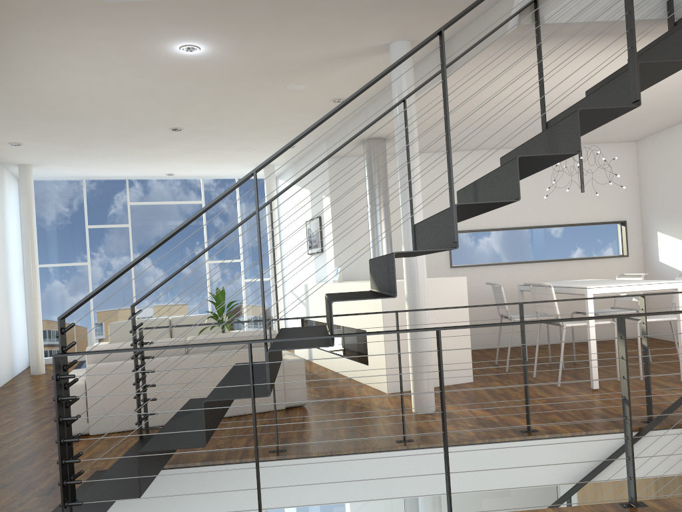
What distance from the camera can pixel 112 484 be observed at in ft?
7.57

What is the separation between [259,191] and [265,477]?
612cm

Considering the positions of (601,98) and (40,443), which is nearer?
(601,98)

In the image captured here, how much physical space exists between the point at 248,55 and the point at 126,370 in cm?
221

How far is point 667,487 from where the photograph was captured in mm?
4078

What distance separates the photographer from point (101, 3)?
305 centimetres

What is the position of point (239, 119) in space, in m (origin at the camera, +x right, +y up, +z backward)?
(-0.93, 1.40, -5.41)

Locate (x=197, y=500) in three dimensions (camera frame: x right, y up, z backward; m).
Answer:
(-0.74, -1.18, -3.06)

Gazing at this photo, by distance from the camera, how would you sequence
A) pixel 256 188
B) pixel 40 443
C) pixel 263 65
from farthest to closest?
pixel 263 65, pixel 40 443, pixel 256 188

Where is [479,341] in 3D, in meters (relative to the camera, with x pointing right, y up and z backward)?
(1.54, -0.77, -6.53)

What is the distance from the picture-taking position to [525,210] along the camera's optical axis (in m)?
6.57

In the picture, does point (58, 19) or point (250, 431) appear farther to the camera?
point (250, 431)

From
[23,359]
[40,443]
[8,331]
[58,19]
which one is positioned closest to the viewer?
[58,19]

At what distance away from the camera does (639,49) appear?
365 cm

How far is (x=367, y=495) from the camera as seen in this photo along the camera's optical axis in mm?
3103

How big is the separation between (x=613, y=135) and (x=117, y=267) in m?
6.34

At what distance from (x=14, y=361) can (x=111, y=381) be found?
12.2 ft

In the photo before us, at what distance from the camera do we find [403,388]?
452 centimetres

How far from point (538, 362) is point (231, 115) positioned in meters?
3.58

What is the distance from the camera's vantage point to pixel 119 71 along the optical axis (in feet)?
13.2

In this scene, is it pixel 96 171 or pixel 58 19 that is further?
pixel 96 171

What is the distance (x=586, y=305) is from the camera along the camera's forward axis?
417cm

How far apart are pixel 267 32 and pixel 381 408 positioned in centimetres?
251
